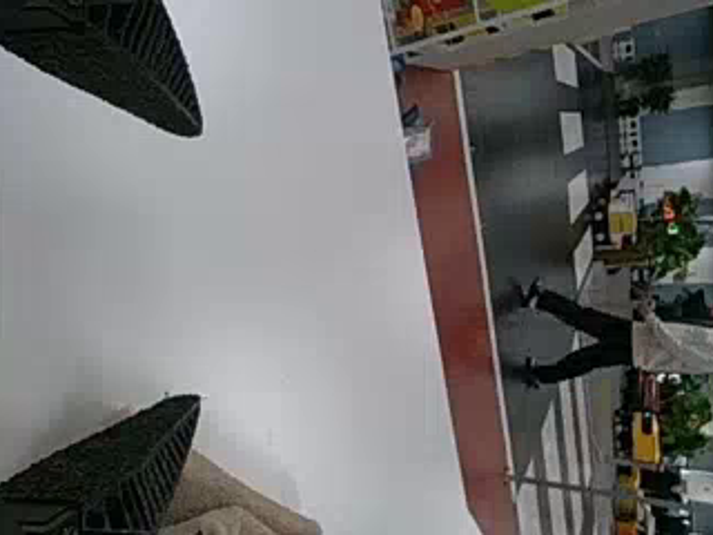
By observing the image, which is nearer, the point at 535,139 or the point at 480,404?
the point at 480,404

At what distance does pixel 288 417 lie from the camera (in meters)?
0.406

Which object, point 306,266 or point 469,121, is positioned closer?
point 306,266

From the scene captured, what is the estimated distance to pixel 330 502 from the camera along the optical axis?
1.456 ft

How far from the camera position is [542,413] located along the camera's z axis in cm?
446.7

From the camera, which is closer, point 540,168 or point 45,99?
point 45,99

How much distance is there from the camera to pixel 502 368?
3.612 m

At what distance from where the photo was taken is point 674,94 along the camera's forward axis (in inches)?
449.20

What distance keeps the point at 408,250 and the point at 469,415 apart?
289.9 centimetres

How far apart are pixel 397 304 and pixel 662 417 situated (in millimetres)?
11105

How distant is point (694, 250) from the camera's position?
7832 mm

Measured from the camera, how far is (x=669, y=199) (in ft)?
29.666

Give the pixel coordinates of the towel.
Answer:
(230, 502)

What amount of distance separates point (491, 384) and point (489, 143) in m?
1.831

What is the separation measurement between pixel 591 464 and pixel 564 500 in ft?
5.711

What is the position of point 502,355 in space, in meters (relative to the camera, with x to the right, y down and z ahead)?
(1.127, 0.677, 3.630)

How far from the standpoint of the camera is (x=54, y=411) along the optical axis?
26.4 centimetres

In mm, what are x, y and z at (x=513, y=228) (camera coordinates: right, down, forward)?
(1361, -336, 4063)
